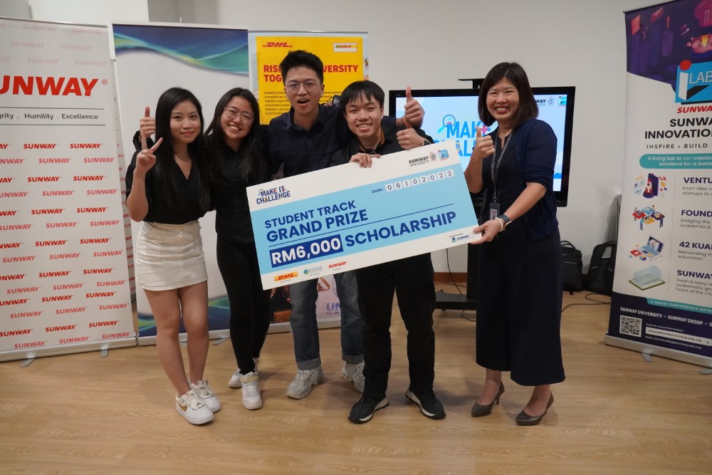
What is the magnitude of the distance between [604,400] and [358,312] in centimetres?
133

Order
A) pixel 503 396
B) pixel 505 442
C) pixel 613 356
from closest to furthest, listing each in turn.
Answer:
1. pixel 505 442
2. pixel 503 396
3. pixel 613 356

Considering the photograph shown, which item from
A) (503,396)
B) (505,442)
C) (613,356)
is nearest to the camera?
(505,442)

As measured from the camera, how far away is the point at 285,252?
211 centimetres

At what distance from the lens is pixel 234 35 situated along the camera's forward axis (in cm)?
323

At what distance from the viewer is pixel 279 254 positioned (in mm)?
2113

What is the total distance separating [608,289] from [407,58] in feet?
8.87

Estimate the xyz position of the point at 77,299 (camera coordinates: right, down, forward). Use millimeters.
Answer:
(-1805, 401, 3256)

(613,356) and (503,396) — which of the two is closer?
(503,396)

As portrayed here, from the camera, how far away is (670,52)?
2896 mm

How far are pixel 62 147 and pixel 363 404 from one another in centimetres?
238

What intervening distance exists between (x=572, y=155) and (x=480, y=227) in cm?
304

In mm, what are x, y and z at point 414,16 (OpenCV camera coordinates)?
(529, -1987, 4527)

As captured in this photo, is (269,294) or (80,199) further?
(80,199)

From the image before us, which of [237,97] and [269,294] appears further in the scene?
[269,294]

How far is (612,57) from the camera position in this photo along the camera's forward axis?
440 cm

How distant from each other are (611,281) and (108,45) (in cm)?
422

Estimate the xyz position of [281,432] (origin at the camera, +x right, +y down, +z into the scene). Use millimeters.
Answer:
(-342, 897, 2312)

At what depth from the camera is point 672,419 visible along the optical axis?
2.37 metres

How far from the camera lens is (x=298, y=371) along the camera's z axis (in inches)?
107

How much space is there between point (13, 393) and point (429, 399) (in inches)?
89.0

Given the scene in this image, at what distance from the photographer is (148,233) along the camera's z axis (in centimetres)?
225

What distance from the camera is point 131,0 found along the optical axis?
4164 millimetres
